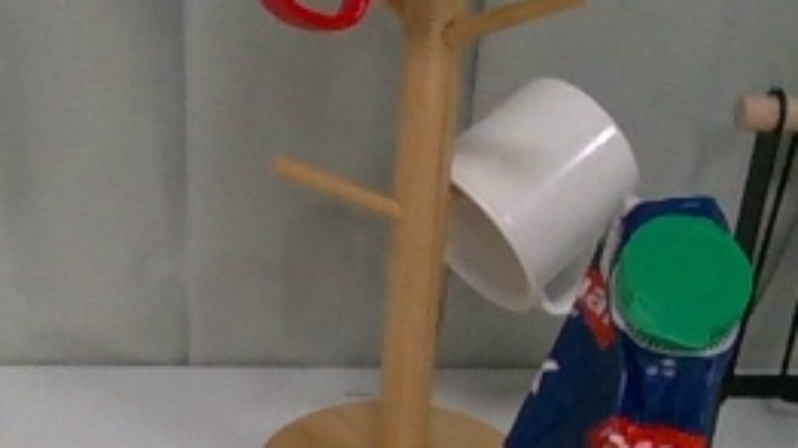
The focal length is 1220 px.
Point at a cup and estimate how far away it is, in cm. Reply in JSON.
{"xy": [543, 169], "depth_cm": 45.1}
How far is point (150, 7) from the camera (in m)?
0.50
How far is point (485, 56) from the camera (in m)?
0.50
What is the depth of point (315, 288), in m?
0.58
